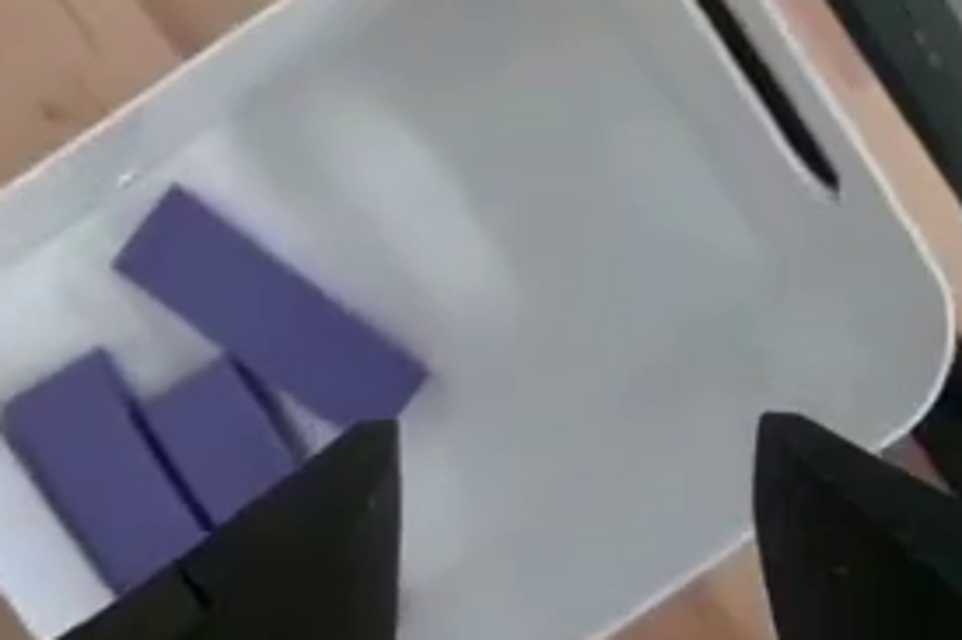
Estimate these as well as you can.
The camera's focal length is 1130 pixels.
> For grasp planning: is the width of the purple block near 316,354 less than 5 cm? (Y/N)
Y.
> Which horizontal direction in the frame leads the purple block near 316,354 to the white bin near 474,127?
Right.
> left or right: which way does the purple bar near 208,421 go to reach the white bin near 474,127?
Right.
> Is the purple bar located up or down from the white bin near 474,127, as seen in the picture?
Down.
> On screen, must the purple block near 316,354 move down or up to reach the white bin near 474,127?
Up.
